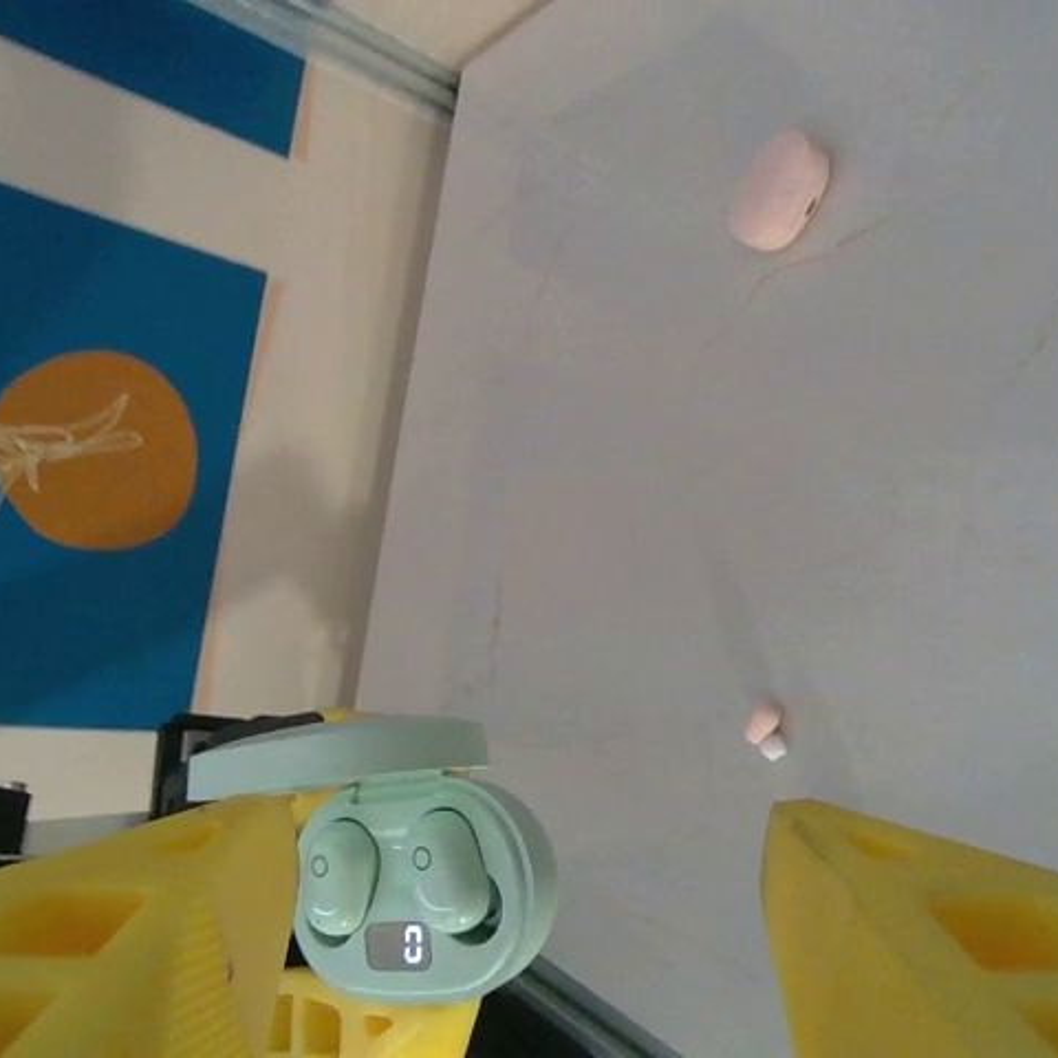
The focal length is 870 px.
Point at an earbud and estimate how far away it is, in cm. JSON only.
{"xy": [342, 858], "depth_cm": 16.7}
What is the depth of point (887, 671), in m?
0.378
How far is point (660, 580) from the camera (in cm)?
49.8
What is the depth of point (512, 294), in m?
0.683
